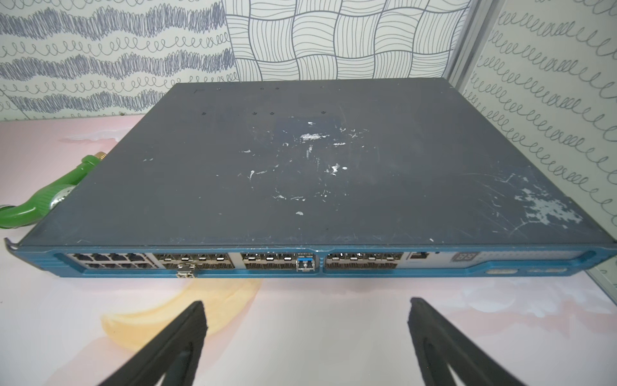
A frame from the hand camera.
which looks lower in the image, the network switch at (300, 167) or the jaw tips the jaw tips
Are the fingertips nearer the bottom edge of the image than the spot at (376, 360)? no
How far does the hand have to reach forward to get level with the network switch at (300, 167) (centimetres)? 14.2 cm
